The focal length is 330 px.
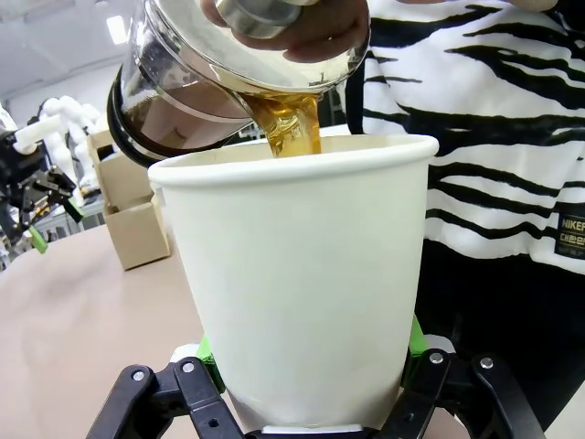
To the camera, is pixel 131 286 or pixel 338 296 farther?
pixel 131 286

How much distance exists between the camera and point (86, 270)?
20.24 inches

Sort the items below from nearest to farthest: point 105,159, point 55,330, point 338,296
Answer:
point 338,296
point 55,330
point 105,159

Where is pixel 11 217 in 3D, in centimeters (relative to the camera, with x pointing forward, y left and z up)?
(34.6, 39.5, 1.3)

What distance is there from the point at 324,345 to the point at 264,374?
0.77 inches

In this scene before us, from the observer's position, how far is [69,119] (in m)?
1.921

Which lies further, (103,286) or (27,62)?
(27,62)

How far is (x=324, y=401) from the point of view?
0.086 meters

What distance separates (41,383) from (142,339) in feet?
0.428

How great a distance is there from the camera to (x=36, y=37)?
245.6 centimetres

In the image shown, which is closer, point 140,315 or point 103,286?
point 140,315

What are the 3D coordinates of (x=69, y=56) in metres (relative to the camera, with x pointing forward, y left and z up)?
(3.775, 3.416, 2.600)

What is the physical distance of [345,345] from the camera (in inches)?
3.13

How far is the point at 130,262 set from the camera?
49.1 centimetres

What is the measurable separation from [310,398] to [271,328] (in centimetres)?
2.7

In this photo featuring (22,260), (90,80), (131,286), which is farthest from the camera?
(90,80)

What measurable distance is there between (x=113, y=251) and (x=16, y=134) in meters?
0.311

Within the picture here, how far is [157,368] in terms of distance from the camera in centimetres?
27.2

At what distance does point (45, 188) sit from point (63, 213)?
5.566ft

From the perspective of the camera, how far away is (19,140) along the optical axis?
319 millimetres

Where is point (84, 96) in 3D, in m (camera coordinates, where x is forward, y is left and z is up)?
(5.005, 3.872, 2.418)

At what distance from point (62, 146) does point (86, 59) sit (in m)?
4.012

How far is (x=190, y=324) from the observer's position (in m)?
0.332
